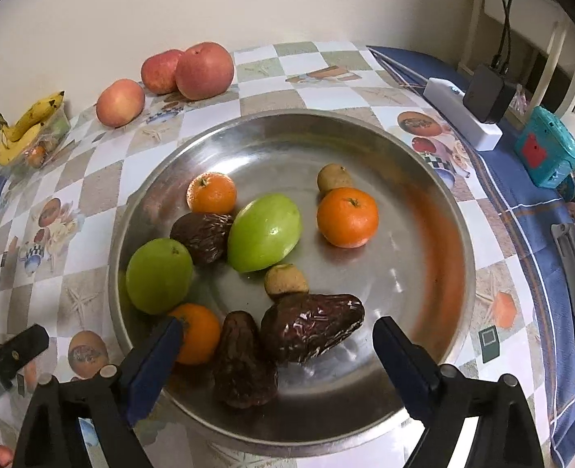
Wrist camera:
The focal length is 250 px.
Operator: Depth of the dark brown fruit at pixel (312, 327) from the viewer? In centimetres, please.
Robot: 11.1
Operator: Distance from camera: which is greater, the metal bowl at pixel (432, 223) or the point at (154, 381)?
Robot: metal bowl at pixel (432, 223)
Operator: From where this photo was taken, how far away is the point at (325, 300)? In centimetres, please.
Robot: 12.1
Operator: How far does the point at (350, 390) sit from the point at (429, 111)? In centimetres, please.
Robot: 27.3
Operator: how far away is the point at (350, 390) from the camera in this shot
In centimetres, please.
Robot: 11.7
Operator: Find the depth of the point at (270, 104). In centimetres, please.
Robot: 23.2
